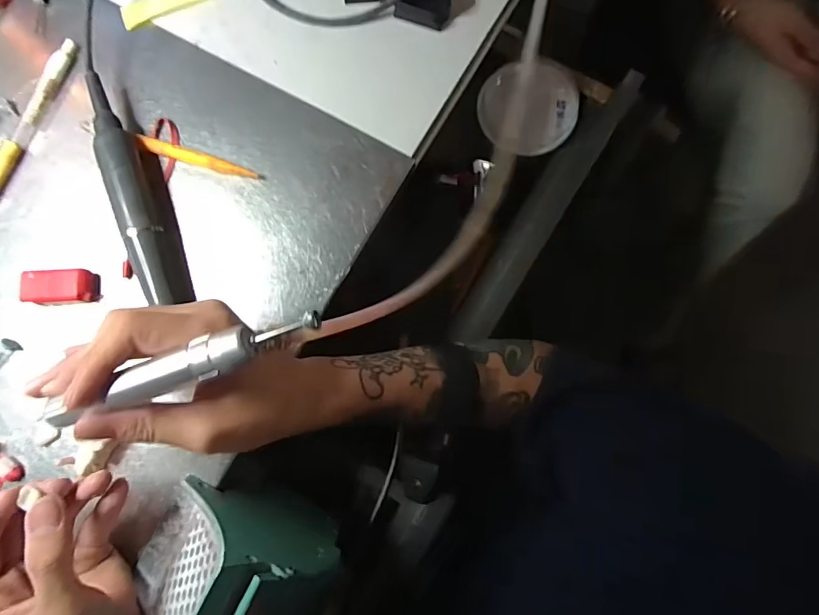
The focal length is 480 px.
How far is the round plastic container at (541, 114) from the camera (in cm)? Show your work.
Edge pixels: (476, 107), (579, 107)
Actual span ≈ 8.9 cm
Span in pixels = 579 - 476 = 103 px
Depth = focal length · actual span / span in pixels = 480 · 8.9 / 103 = 41.5 cm
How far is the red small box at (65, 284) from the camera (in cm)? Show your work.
Edge pixels: (19, 288), (100, 284)
Actual span ≈ 5.5 cm
Span in pixels = √((100 - 19)² + (288 - 284)²) = 81 px
Depth = focal length · actual span / span in pixels = 480 · 5.5 / 81 = 32.6 cm
